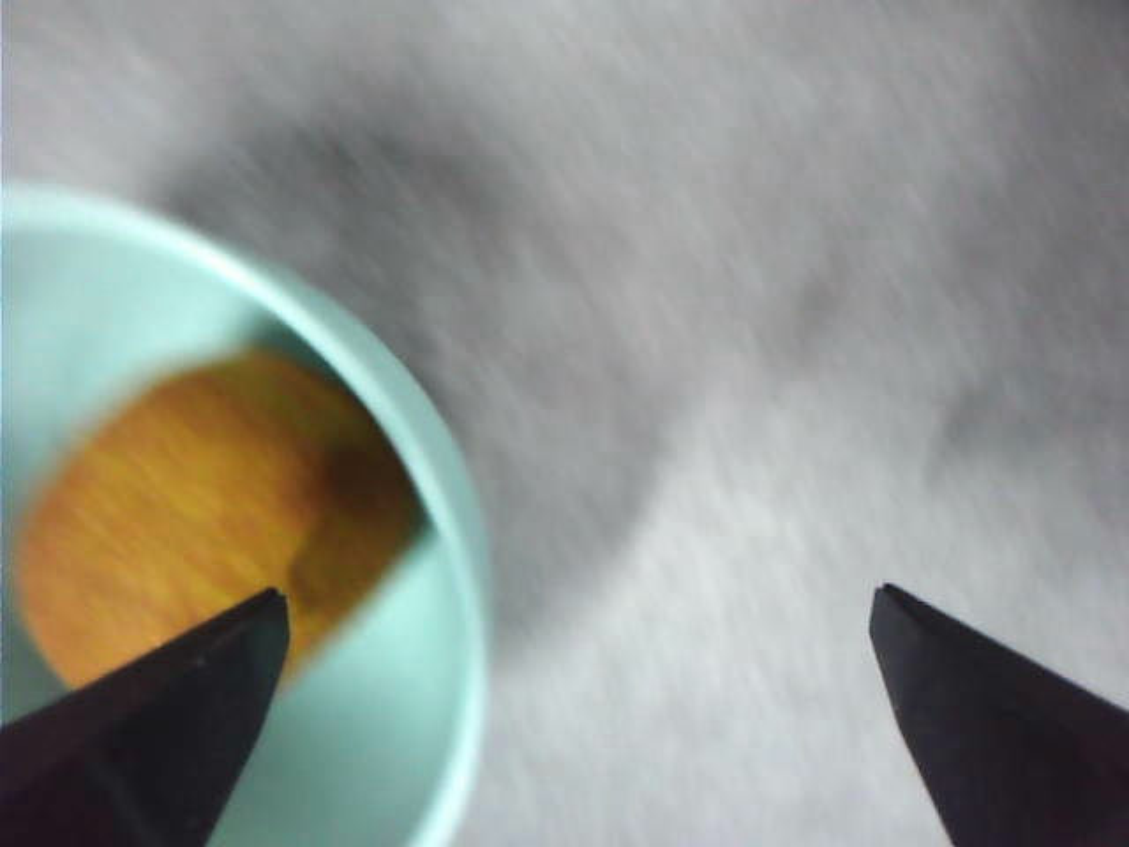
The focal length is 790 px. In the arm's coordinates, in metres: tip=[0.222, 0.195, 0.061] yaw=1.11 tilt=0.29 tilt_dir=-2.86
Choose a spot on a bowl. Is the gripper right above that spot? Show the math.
Bowl: pixel (124, 299)
Where the gripper would land: (620, 537)
Offset right in the picture ≈ -0.080 m
Offset up in the picture ≈ 0.047 m
Picture right, in the arm's axes = (cos(yaw), sin(yaw)) = (cos(1.11), sin(1.11)) = (0.445, 0.896)
Picture up, in the arm's axes = (-sin(yaw), cos(yaw)) = (-0.896, 0.445)
Move = offset right × picture right + offset up × picture up = -0.080 × (0.445, 0.896) + 0.047 × (-0.896, 0.445) = (-0.078, -0.051) m
New position = tip + move = (0.222, 0.195) + (-0.078, -0.051) = (0.144, 0.144) m
Length of the move = √((-0.078)² + (-0.051)²) = 0.093 m
Lined up (within 0.02 m)? 0.093 ≥ 0.02, so no
